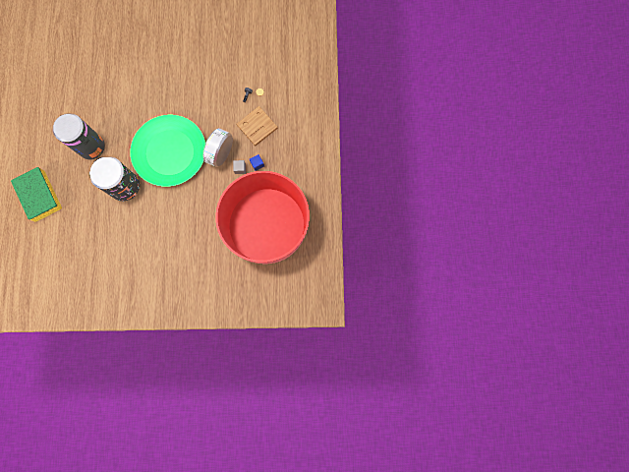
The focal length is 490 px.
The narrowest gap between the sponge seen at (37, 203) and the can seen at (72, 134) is 8.9 centimeters.
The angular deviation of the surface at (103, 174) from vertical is 90°.
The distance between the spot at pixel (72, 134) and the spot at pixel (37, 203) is 19.4 centimeters.
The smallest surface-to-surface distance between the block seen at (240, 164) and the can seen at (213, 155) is 2.3 centimeters.
